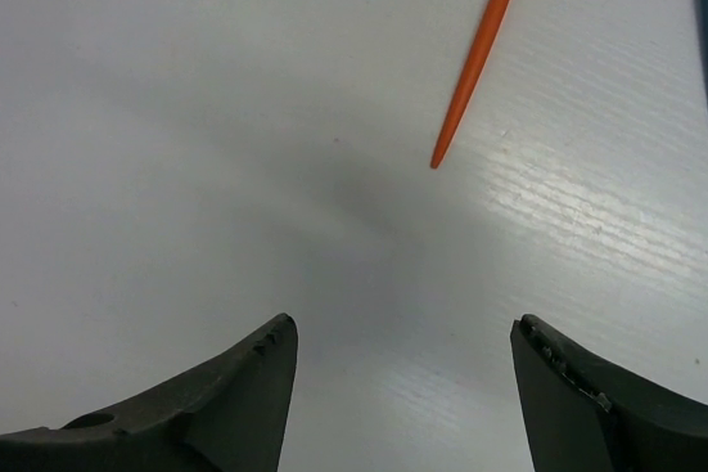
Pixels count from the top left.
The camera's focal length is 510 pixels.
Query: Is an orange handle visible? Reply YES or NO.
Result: YES
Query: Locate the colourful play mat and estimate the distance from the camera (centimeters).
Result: Not found
